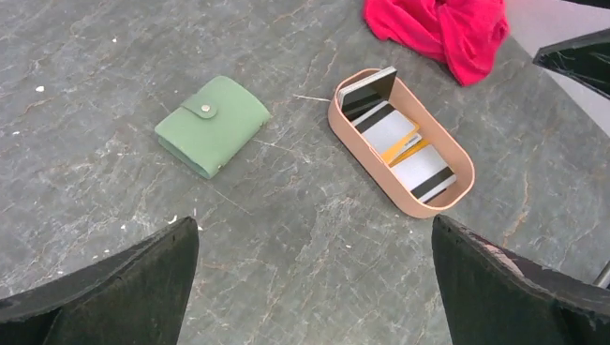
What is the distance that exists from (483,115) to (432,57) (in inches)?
4.36

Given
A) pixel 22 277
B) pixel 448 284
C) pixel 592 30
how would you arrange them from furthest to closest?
1. pixel 592 30
2. pixel 22 277
3. pixel 448 284

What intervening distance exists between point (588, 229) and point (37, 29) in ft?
2.38

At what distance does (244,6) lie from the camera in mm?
548

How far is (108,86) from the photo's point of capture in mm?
454

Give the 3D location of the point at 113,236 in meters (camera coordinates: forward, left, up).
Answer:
(0.390, 0.182, -0.061)

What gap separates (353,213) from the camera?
0.46 metres

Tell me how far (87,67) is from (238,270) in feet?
0.92

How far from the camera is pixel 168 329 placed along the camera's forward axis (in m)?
0.12

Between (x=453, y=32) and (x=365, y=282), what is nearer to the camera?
(x=365, y=282)

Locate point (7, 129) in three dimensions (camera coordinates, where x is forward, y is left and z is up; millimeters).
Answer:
(409, 296, 42)

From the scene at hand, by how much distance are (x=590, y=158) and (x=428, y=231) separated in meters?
0.31

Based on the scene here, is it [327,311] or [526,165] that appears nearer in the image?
[327,311]

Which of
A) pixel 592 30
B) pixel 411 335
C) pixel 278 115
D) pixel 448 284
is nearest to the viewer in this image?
pixel 448 284

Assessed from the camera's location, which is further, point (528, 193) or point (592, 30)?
point (592, 30)

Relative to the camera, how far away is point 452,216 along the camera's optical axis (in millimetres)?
486

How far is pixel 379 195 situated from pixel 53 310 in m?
0.42

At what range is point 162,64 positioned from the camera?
48.1cm

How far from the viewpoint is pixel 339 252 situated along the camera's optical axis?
43.5 centimetres

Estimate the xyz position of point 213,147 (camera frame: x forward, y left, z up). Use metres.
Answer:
(0.427, 0.096, 0.026)

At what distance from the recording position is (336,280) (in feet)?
1.38

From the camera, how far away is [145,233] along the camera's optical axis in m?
0.40

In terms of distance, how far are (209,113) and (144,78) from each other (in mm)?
99
